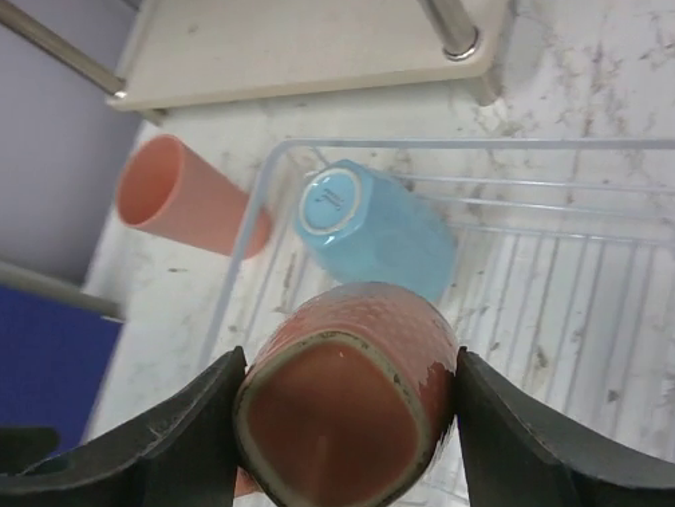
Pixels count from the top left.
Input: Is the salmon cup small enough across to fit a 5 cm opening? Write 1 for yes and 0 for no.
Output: 0
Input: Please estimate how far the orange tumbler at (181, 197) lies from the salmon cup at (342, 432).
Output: roughly 35.2 cm
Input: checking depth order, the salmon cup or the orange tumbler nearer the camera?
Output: the salmon cup
